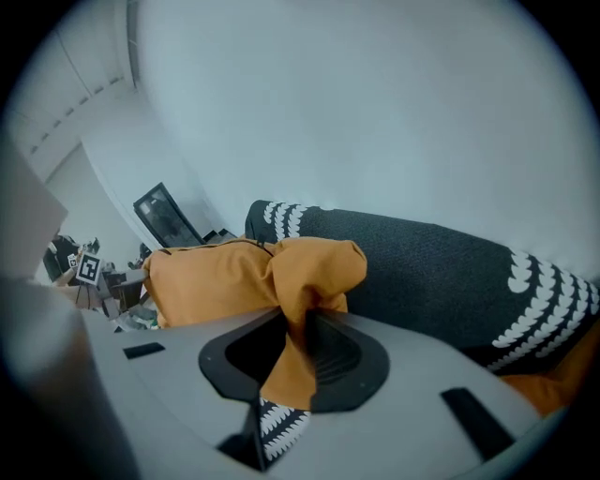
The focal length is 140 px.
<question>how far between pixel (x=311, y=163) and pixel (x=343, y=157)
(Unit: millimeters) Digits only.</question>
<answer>81</answer>
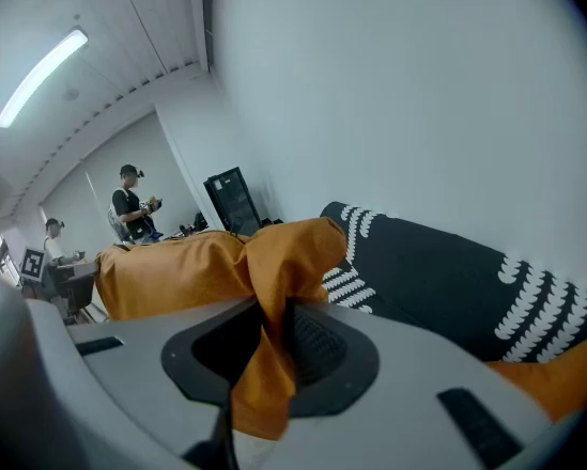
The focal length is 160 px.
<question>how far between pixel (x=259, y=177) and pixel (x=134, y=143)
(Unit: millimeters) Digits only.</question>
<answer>2198</answer>
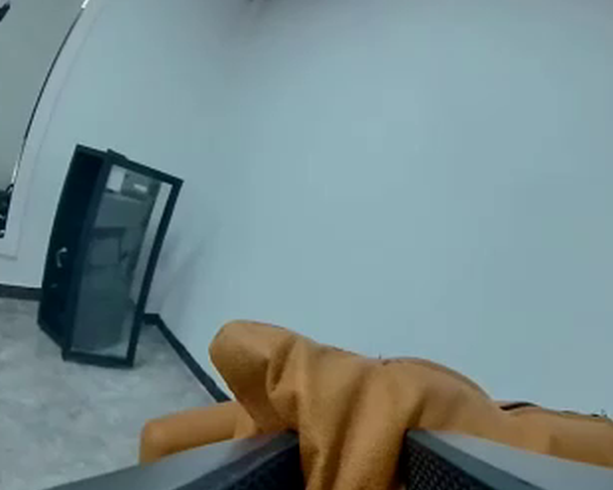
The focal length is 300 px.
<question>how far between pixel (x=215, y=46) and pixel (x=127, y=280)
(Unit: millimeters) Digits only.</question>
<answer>1782</answer>
